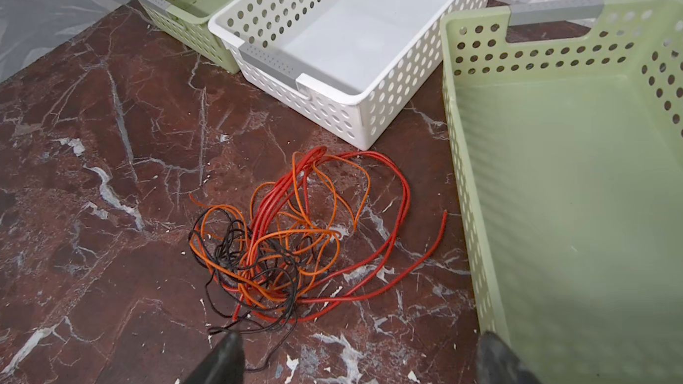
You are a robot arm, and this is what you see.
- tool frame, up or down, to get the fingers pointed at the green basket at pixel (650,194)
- The gripper should go down.
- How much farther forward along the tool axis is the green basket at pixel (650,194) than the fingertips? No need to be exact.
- That'd be 17 centimeters.
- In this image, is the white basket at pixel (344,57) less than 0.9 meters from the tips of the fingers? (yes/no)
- yes
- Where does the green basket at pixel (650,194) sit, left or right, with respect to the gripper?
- Right!
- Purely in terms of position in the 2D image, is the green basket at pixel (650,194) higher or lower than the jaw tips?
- The green basket at pixel (650,194) is higher in the 2D image.
